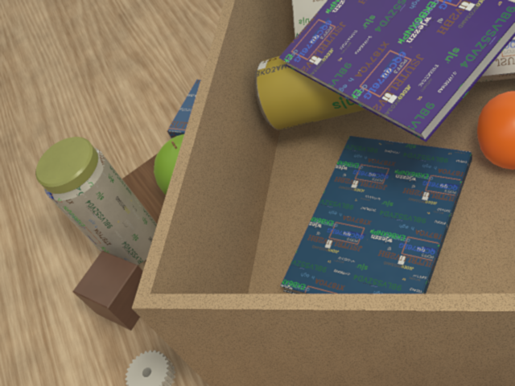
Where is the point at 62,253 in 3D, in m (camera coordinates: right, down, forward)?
(-0.226, 0.070, 0.770)

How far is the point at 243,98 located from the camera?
66.9 centimetres

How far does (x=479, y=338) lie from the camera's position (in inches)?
16.58

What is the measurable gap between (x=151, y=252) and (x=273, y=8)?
39.2 centimetres

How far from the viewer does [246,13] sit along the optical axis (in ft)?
2.265

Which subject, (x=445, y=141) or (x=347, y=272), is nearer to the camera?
(x=347, y=272)

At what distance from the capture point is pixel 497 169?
645 mm

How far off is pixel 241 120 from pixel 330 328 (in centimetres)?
27.7

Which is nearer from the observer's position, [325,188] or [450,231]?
[450,231]

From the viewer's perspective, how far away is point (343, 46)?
1.995 feet

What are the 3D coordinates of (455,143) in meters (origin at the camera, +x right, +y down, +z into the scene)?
(0.202, -0.051, 0.679)

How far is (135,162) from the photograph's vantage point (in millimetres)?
824

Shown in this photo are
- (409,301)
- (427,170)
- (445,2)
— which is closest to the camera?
(409,301)

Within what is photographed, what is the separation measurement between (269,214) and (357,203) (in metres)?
0.098

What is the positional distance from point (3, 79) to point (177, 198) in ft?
2.093

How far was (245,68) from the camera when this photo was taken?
0.680m

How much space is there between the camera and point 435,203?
0.630 meters
